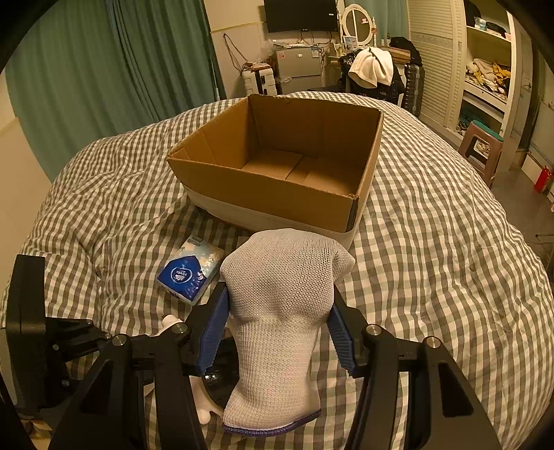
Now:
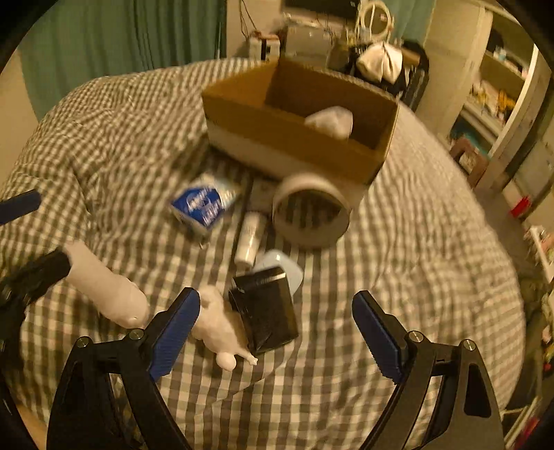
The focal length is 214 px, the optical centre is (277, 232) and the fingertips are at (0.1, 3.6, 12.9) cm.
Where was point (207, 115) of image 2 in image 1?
[180, 180]
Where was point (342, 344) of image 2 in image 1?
[336, 404]
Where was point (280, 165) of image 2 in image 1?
[258, 221]
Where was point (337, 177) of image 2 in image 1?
[315, 228]
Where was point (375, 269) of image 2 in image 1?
[376, 318]
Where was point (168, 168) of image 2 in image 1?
[158, 235]
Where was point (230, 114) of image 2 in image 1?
[198, 177]
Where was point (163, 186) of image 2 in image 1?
[154, 255]
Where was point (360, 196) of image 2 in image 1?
[348, 241]
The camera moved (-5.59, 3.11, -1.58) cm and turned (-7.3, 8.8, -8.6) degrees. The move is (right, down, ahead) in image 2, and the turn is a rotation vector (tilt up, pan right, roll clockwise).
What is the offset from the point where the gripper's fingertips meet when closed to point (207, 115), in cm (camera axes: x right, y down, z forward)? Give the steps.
Match in image 1: (180, 180)
Lens distortion: significant, but it mostly cancels in the depth
With the camera's turn undone = (180, 180) rotated by (7.3, -8.8, 8.6) degrees = (144, 125)
Disparity in x = 144 − 207 = -63 px
Pixels from centre = 144 − 277 = -133 px
Depth = (focal length × move right − pixels from centre × move ahead) / disparity = (214 × (-5.59) − (-133) × (-1.58)) / (-63) = (-1196.26 − 210.14) / (-63) = -1406.4 / (-63) = 22.3 cm
Right of the camera ≈ -8.5 cm
Down from the camera ≈ -14.2 cm
From the fingertips = (right, down, depth) − fingertips = (-8.5, -14.2, 22.3) − (0.1, 3.6, 12.9) = (-8.6, -17.8, 9.4) cm
Between the fingers? no
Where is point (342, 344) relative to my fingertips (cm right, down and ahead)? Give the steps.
Match in image 1: (336, 404)
Lens distortion: significant, but it mostly cancels in the depth
With the camera's turn undone = (336, 404) rotated by (7.3, -8.8, 8.6) degrees = (277, 364)
Disparity in x = 277 − 342 = -65 px
Pixels from centre = 277 − 277 = 0 px
Depth = (focal length × move right − pixels from centre × move ahead) / disparity = (214 × (-5.59) − 0 × (-1.58)) / (-65) = (-1196.26 − 0) / (-65) = -1196.26 / (-65) = 18.4 cm
Right of the camera ≈ 6.6 cm
Down from the camera ≈ 11.1 cm
From the fingertips = (right, down, depth) − fingertips = (6.6, 11.1, 18.4) − (0.1, 3.6, 12.9) = (6.5, 7.5, 5.5) cm
Between the fingers? no
